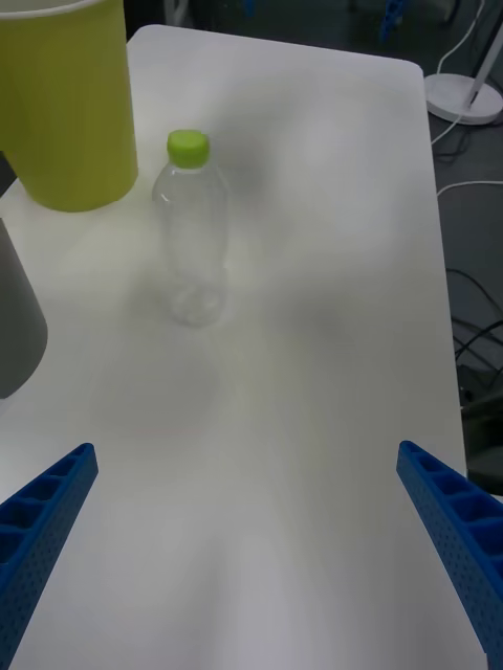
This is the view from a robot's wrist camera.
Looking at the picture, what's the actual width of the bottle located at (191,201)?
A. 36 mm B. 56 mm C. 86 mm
B
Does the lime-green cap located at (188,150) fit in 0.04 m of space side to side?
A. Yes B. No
A
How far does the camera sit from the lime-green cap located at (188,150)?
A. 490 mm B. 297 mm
B
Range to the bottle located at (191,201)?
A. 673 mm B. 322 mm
B
